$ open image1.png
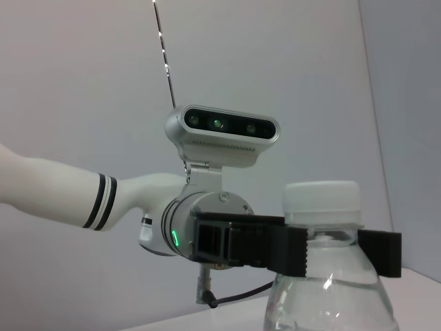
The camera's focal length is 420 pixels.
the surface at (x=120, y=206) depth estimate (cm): 40.1
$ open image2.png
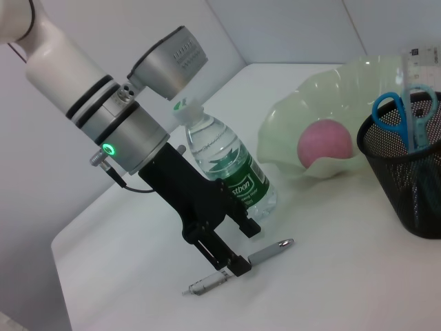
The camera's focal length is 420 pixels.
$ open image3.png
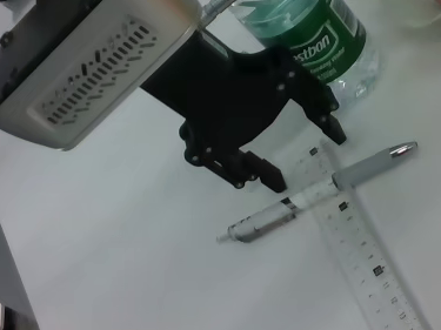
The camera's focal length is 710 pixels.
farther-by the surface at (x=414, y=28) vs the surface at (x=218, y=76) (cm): 11.2
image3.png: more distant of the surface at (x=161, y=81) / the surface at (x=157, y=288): surface at (x=157, y=288)
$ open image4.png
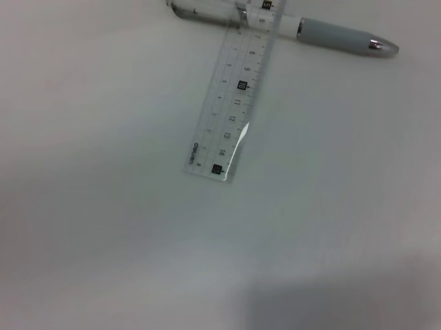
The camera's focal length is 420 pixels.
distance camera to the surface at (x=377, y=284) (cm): 20.1
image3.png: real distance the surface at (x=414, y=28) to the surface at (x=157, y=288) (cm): 25.4
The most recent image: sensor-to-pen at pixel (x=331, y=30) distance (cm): 23.4
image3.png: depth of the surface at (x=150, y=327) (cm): 49.0
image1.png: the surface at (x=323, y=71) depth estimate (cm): 79.4
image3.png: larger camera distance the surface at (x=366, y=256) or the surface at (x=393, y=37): surface at (x=393, y=37)
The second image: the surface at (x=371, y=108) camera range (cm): 56.3
